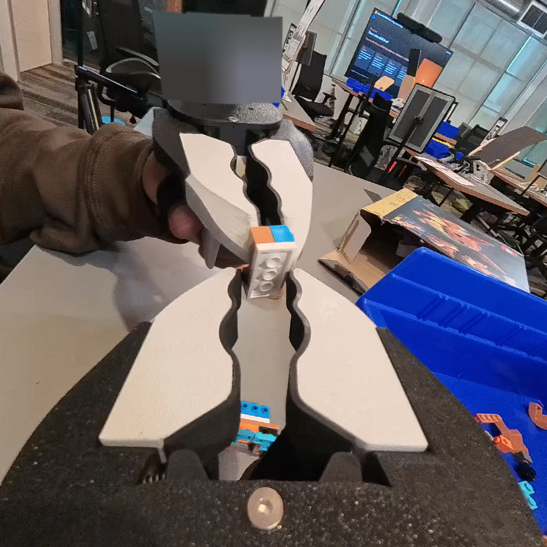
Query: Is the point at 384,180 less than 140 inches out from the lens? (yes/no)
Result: yes
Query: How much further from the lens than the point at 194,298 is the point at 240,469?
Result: 3.9 inches
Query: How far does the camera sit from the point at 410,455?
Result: 2.4 inches
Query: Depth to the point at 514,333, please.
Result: 10.7 inches
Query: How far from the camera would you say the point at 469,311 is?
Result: 9.8 inches
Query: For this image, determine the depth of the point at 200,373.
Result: 3.0 inches
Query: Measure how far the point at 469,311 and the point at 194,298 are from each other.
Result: 9.2 inches
